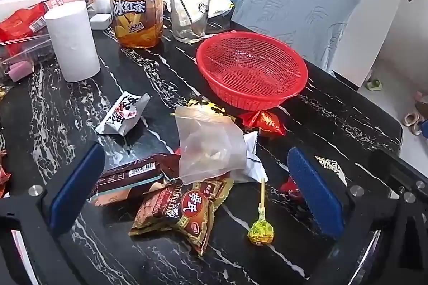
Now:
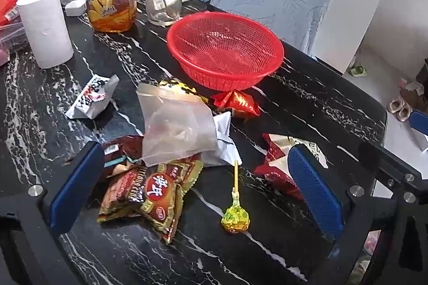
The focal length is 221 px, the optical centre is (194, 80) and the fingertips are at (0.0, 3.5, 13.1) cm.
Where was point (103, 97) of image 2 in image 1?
[134, 115]
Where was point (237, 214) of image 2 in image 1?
[263, 227]
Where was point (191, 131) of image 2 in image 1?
[225, 152]
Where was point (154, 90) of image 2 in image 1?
[190, 112]
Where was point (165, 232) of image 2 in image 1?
[199, 245]
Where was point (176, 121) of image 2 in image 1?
[212, 142]
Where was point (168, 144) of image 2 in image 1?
[204, 164]
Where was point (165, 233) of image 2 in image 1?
[199, 247]
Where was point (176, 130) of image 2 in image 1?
[211, 150]
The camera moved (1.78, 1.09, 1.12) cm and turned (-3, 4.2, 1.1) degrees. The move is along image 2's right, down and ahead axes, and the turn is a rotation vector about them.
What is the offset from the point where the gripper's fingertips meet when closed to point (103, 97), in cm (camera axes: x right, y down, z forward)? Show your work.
Match in image 1: (134, 115)
Lens distortion: too large to triangulate
Estimated depth ≈ 26.0 cm
Right of the camera ≈ -11.3 cm
Down from the camera ≈ 2.2 cm
Offset = (right, down, depth) − fingertips = (-11.3, 2.2, 26.0) − (0.0, 3.5, 13.1) = (-11.3, -1.3, 12.9) cm
Between the fingers? no
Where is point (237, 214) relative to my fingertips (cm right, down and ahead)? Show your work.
Match in image 1: (263, 227)
Lens distortion: too large to triangulate
Estimated depth ≈ 17.4 cm
Right of the camera ≈ 4.0 cm
Down from the camera ≈ 12.3 cm
Offset = (right, down, depth) − fingertips = (4.0, 12.3, 17.4) − (0.0, 3.5, 13.1) = (4.0, 8.8, 4.3) cm
Between the fingers? no
